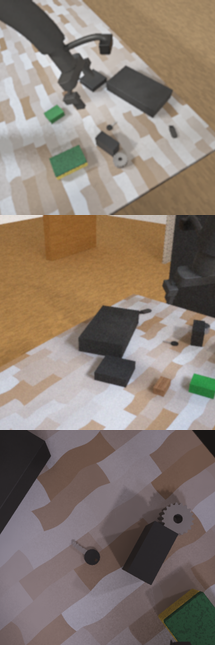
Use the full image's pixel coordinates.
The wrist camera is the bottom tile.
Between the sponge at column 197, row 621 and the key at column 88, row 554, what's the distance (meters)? Approximately 0.153 m.
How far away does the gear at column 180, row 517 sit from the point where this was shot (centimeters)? 29.6 cm or so.
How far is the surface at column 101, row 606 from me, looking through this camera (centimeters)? The depth is 29.5 cm.
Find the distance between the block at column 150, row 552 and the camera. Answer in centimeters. Roughly 25.8 cm from the viewpoint.
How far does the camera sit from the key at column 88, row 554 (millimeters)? Roughly 295 mm.
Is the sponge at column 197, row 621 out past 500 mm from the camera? Nope
